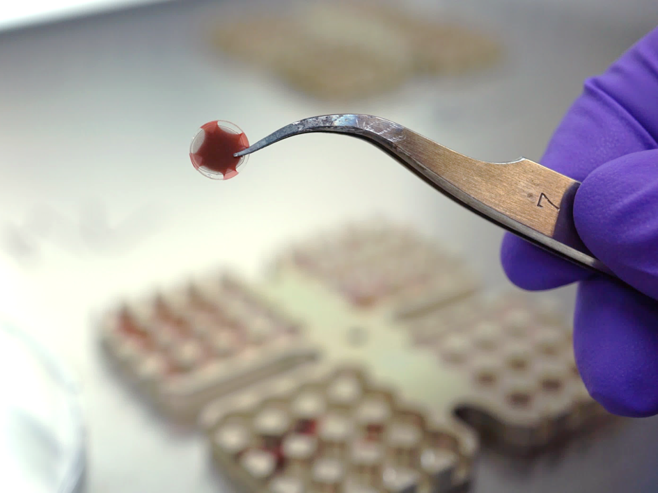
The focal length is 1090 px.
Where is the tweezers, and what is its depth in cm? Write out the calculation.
Location: (471, 181)
Edges: (292, 123), (613, 273)
Size in the image = √((613 − 292)² + (273 − 123)²) = 354 px
Physical size ≈ 5.0 cm
Distance = focal length × physical size ÷ size in the image = 1090 × 5.0 ÷ 354 = 15.4 cm
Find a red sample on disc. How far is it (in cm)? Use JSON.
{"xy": [218, 149], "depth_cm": 15.4}
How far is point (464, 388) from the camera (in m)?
0.211
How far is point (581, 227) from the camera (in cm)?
16.3
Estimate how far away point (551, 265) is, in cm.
17.9
